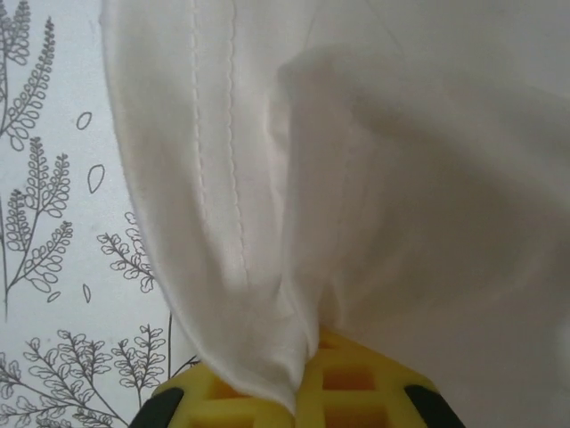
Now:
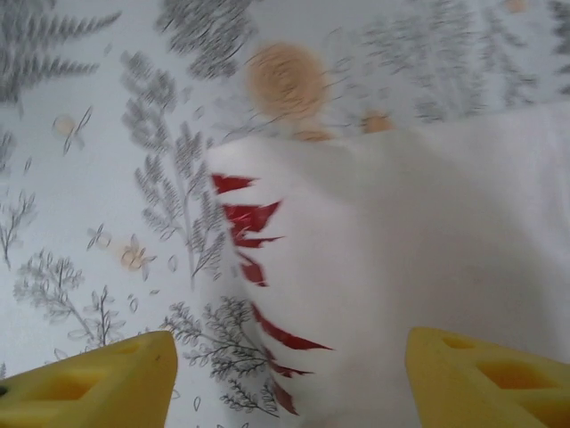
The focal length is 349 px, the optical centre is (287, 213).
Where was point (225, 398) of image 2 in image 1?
out of view
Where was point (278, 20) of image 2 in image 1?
out of view
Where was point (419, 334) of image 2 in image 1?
on the gripper
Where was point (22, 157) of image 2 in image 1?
out of view
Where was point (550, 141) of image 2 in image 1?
out of view
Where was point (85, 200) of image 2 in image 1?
out of view
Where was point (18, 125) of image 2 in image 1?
out of view
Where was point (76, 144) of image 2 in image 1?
out of view
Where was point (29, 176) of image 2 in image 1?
out of view
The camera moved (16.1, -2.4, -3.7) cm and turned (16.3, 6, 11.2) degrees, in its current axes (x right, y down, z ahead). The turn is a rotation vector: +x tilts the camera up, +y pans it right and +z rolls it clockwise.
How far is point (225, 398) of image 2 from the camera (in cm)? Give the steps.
In image 1: out of view, so can't triangulate
Estimated depth: about 15.1 cm
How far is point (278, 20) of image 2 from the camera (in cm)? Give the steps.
In image 1: out of view, so can't triangulate
Estimated depth: about 17.8 cm
